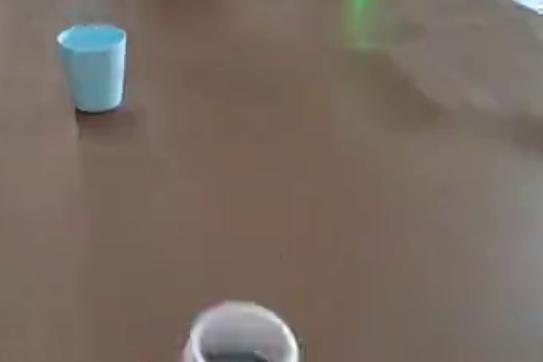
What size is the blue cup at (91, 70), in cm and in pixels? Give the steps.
True span ≈ 10.2 cm
Edge pixels: (91, 24), (91, 111)
Apparent span = 111 - 24 = 87 px
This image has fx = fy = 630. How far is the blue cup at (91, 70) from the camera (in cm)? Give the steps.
Distance = focal length * true span / apparent span = 630 * 10.2 / 87 = 73.9 cm
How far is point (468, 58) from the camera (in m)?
0.86
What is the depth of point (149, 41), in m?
0.90
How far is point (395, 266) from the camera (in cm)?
52.8
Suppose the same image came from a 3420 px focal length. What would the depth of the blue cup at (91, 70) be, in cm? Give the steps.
Distance = focal length * true span / apparent span = 3420 * 10.2 / 87 = 401.0 cm
